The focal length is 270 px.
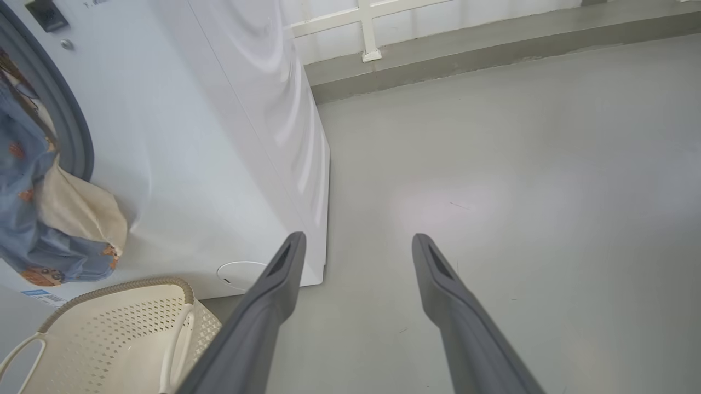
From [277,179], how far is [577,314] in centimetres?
42.8

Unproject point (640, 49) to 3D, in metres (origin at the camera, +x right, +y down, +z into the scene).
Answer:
(0.889, -0.447, 0.759)

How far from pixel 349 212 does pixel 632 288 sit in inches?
17.87

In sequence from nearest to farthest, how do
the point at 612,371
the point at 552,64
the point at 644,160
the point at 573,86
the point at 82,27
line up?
1. the point at 82,27
2. the point at 612,371
3. the point at 644,160
4. the point at 573,86
5. the point at 552,64

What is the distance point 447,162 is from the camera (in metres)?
0.608

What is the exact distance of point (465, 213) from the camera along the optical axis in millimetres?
498

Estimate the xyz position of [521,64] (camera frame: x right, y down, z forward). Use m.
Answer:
(0.564, -0.433, 0.861)

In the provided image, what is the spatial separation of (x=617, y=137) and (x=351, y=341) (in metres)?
0.667

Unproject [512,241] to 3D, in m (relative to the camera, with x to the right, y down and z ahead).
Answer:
(0.269, 0.076, 0.436)

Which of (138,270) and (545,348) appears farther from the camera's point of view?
(138,270)

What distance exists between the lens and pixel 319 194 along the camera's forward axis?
534mm

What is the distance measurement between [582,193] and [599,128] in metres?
0.219

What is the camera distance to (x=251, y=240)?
354 millimetres

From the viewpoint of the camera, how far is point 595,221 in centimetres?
42.2

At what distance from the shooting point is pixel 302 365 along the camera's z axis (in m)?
0.379

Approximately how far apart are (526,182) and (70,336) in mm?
841

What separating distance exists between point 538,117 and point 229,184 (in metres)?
0.712

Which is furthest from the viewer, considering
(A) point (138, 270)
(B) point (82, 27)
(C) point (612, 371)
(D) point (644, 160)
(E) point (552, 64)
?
(E) point (552, 64)

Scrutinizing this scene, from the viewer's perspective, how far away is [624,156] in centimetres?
49.7

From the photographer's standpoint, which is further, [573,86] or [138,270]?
[573,86]

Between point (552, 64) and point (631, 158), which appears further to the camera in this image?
point (552, 64)

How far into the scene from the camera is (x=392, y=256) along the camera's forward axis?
47.1cm

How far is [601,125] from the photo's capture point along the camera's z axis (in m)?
0.572
